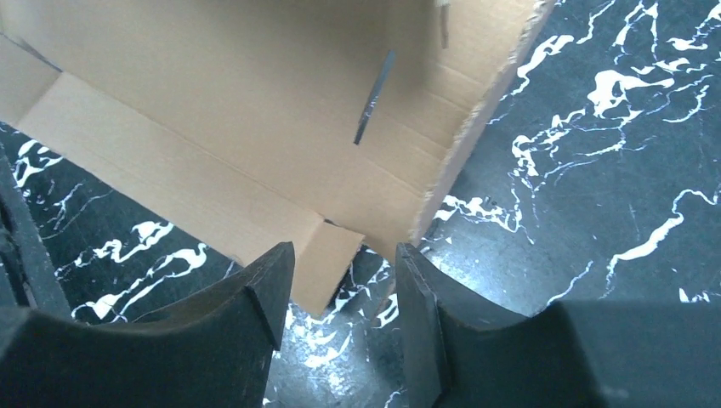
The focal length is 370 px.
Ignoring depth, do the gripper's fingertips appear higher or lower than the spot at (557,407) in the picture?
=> higher
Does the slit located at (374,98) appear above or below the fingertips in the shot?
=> above
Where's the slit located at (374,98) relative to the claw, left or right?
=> right
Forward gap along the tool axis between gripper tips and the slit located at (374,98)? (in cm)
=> 10.6
